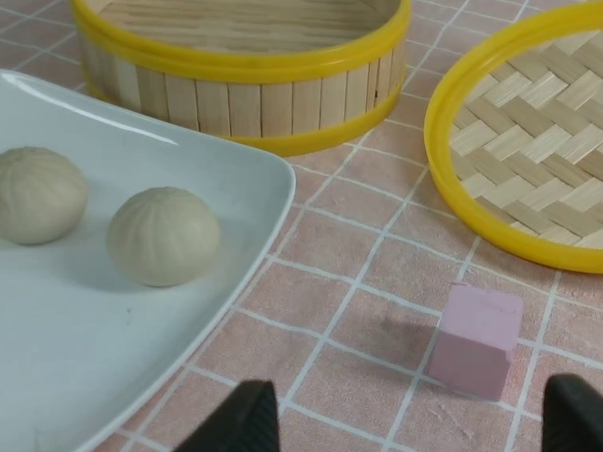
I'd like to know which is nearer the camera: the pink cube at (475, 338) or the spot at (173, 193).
The closer one is the pink cube at (475, 338).
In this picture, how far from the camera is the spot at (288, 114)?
Approximately 17.5 in.
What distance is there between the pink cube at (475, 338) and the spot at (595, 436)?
Around 8.6 in.
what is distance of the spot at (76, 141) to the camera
17.8 in or so.
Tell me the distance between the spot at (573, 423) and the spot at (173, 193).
Best guess: 11.3 in.
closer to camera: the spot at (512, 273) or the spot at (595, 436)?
Looks like the spot at (595, 436).
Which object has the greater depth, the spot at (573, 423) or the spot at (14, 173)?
The spot at (14, 173), by depth.
